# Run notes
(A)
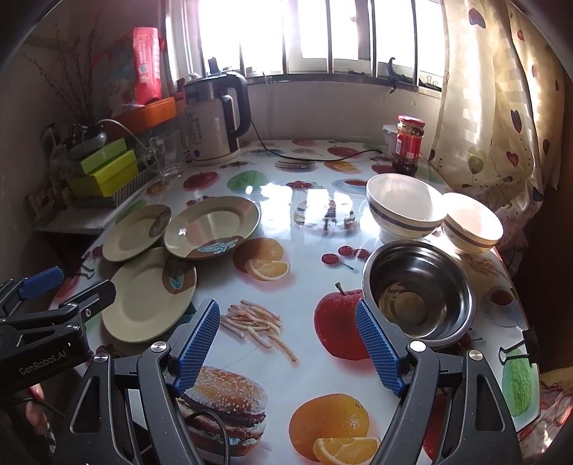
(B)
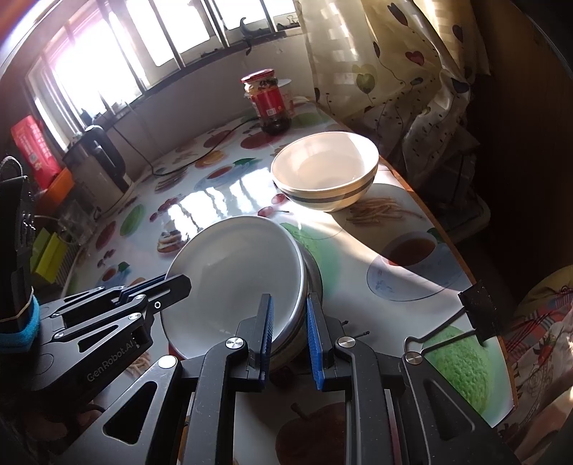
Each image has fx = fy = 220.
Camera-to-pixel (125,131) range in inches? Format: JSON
{"estimate_in": 19.8}
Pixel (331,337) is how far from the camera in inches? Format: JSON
{"estimate_in": 3.1}
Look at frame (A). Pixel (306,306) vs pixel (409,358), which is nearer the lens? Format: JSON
{"estimate": "pixel (409,358)"}
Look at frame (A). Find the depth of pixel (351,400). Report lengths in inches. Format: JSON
{"estimate_in": 5.6}
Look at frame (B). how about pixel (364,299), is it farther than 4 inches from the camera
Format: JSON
{"estimate": true}
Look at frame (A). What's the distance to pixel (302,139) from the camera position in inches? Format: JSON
{"estimate_in": 26.1}
